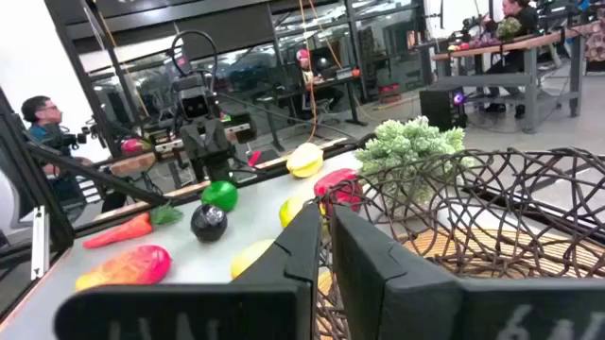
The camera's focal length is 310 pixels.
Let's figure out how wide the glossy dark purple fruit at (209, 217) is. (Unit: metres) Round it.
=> 0.06
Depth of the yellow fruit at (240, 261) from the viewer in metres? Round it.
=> 0.36
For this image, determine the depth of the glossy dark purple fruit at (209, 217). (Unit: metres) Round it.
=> 0.52
